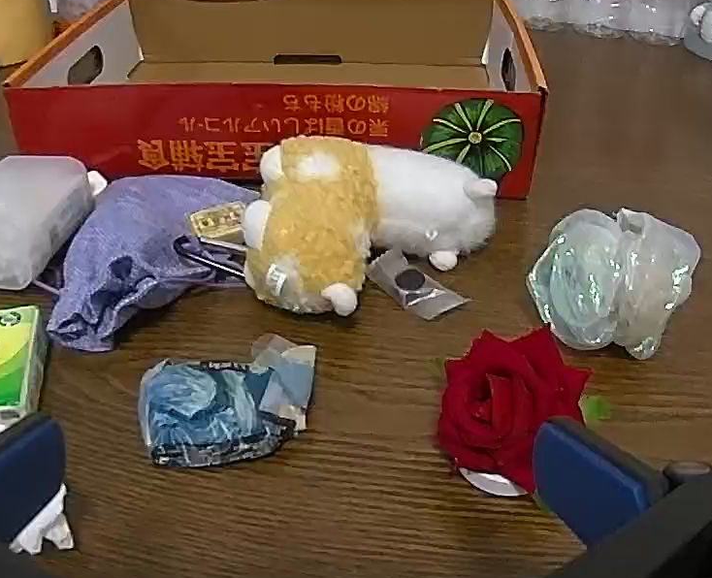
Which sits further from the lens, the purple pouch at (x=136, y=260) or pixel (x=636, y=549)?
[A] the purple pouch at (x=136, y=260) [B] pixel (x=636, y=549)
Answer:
[A]
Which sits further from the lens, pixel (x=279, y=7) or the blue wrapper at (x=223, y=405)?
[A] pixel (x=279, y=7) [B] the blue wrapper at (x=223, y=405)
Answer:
[A]
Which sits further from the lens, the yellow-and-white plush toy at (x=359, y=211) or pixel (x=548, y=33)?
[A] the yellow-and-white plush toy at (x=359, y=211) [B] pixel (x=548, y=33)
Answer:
[B]
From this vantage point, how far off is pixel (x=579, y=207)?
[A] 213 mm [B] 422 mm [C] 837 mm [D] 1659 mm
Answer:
[B]
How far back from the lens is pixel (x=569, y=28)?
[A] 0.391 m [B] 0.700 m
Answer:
[B]
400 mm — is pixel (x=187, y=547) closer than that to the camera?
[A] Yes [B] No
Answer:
[A]
